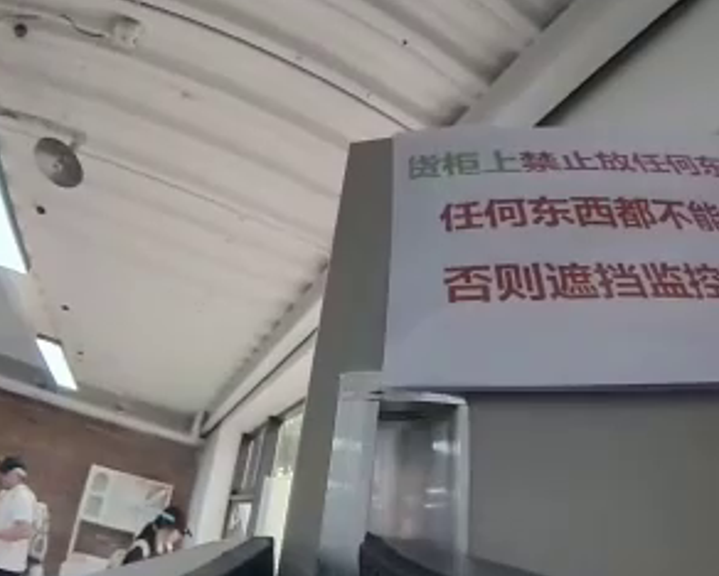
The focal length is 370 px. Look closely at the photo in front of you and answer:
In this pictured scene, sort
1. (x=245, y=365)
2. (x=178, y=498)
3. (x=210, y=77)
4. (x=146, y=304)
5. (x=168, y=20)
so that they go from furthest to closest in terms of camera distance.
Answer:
(x=178, y=498), (x=245, y=365), (x=146, y=304), (x=210, y=77), (x=168, y=20)

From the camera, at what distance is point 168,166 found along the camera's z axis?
4.873ft

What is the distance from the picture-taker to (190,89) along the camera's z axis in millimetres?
1224

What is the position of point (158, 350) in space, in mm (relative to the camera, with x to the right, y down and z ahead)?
(-1713, 500, 2881)

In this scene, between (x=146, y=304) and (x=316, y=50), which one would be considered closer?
(x=316, y=50)

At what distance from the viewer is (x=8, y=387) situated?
10.531 ft

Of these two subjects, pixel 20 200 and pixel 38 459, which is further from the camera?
pixel 38 459

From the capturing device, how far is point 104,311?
2451 mm

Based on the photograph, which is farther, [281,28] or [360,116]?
[360,116]

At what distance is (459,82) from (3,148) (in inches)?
79.15

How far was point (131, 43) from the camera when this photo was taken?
1063mm

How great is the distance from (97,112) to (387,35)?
3.723 ft

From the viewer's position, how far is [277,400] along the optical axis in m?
2.874

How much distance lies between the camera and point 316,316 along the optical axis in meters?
2.012

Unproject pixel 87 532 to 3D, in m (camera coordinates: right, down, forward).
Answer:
(-3.055, 2.658, 2.959)

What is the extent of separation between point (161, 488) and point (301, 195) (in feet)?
12.843

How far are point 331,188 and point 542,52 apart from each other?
916 millimetres

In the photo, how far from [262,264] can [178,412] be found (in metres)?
3.180

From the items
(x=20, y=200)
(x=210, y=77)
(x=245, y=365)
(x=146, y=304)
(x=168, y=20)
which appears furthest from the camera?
(x=245, y=365)

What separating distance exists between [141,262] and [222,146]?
1012 millimetres

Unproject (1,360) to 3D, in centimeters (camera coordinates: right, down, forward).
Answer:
(-416.6, 68.2, 317.9)

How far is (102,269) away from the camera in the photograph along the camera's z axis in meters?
2.059

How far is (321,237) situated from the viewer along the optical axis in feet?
5.897
